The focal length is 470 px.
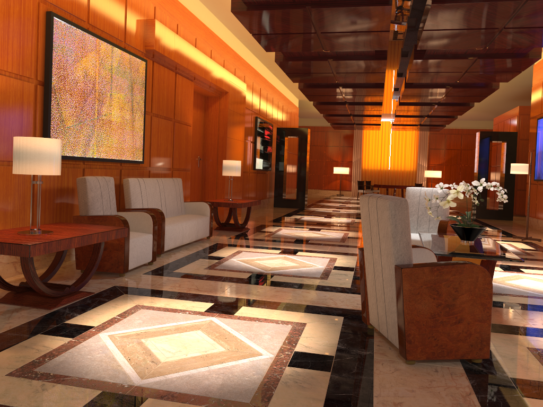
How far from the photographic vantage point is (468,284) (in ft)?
8.86

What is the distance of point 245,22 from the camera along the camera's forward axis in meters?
6.94

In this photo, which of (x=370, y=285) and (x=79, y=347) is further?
(x=370, y=285)

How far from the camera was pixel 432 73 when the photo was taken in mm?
9784

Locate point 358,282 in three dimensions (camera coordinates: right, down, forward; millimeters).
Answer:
(882, 992, 4780)

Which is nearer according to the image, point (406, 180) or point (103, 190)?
point (103, 190)

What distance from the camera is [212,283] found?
176 inches

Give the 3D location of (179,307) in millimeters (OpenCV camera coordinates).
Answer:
(-715, 956, 3654)

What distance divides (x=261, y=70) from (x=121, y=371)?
38.1 feet

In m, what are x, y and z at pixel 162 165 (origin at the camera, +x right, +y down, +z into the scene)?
(-1.70, -0.30, 7.32)

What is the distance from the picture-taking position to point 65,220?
16.7ft

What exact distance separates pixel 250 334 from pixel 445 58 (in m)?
7.24

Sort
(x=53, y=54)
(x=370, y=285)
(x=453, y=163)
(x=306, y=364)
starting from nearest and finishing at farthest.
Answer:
(x=306, y=364) → (x=370, y=285) → (x=53, y=54) → (x=453, y=163)

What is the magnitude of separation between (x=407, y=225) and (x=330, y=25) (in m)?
4.93

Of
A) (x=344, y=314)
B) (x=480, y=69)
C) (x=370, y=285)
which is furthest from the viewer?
(x=480, y=69)

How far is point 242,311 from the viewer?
143 inches

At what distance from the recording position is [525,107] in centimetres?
1488

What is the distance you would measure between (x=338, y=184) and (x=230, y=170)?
17963mm

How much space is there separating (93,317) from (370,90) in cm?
1010

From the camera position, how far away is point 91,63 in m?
5.31

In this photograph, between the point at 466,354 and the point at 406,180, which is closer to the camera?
the point at 466,354

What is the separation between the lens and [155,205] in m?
6.35

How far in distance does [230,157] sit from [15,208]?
20.1 ft
